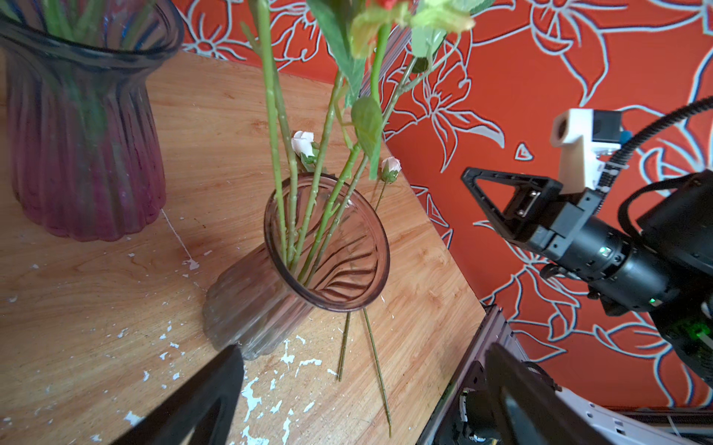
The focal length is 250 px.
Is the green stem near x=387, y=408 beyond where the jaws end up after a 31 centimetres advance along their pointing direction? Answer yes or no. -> No
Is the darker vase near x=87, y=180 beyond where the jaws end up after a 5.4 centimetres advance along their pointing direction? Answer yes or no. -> Yes
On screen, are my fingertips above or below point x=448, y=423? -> Above
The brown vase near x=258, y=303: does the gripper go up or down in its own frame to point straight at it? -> Down
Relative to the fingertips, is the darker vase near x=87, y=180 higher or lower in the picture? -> Higher
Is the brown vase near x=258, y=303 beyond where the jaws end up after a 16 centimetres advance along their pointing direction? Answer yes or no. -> No
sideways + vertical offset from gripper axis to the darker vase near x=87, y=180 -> Left: 21.7 centimetres / up: 2.1 centimetres
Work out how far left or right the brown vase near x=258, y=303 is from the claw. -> Left: 8.3 centimetres
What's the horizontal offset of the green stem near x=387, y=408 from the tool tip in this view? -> Right: 3.9 centimetres
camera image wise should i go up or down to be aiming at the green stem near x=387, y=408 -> Down
